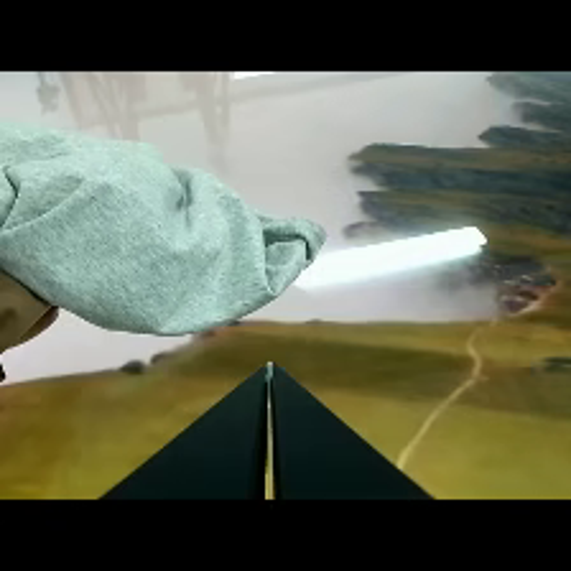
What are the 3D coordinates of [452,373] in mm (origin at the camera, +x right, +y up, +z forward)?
(116, -49, 381)

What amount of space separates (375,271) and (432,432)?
145 millimetres

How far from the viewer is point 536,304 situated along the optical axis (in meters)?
0.417

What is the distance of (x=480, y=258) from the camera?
45.5 cm

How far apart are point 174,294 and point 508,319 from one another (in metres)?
0.223

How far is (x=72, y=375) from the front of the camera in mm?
414

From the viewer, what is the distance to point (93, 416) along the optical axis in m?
0.387

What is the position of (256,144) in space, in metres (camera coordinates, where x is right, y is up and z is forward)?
(-0.010, 0.153, 0.619)

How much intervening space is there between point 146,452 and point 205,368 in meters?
0.069

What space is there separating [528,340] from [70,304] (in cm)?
29.4

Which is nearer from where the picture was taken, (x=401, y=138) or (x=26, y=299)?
(x=26, y=299)

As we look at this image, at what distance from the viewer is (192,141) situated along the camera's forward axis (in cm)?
63.9

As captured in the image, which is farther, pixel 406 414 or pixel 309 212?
pixel 309 212

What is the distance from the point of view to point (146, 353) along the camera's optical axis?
0.421m

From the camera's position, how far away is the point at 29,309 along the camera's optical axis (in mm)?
374

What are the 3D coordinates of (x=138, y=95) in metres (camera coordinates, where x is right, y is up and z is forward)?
(-0.153, 0.241, 0.739)

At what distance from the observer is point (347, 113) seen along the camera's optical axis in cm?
64.7

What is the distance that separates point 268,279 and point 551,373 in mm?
190

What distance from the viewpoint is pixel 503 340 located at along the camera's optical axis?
397 millimetres

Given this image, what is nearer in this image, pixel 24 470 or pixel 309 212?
pixel 24 470

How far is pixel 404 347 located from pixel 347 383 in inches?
1.86
